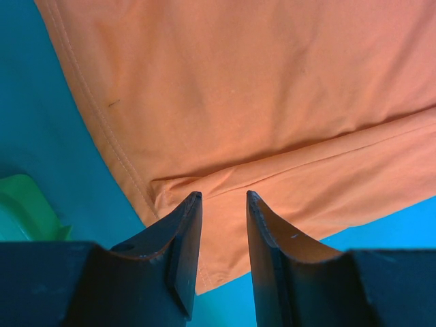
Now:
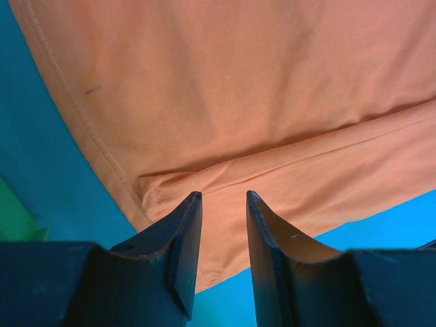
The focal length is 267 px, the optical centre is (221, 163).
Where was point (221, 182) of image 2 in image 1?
[226, 186]
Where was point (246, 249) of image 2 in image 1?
[247, 250]
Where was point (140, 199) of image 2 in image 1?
[153, 202]
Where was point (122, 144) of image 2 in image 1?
[138, 151]
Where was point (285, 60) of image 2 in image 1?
[283, 75]
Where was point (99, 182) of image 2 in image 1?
[117, 185]
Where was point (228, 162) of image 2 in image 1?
[233, 168]
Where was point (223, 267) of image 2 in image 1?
[229, 267]
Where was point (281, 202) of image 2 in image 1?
[283, 206]
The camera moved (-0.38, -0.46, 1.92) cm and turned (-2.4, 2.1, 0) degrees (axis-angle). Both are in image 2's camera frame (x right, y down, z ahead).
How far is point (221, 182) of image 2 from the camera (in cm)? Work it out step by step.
Match in image 1: (226, 186)
Lens distortion: small
Corrected for the turn = (226, 186) rotated by (2.4, -2.1, 0) degrees = (216, 175)
Disparity in y = 175 − 182 = -7 px, too small to triangulate
Depth by eye ≈ 20.2 cm
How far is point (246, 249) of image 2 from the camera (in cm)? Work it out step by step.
Match in image 1: (247, 250)
Lens distortion: small
Corrected for the turn = (247, 250) rotated by (2.4, -2.1, 0) degrees = (237, 238)
Disparity in y = 238 − 249 = -11 px
Pixels from centre = 238 − 163 = 75 px
Depth = (focal length × move down − pixels from centre × move ahead) ÷ disparity = (267 × (-0.46) − 75 × 1.92) ÷ (-11) = (-122.82 − 144) ÷ (-11) = -266.82 ÷ (-11) = 24.3 cm
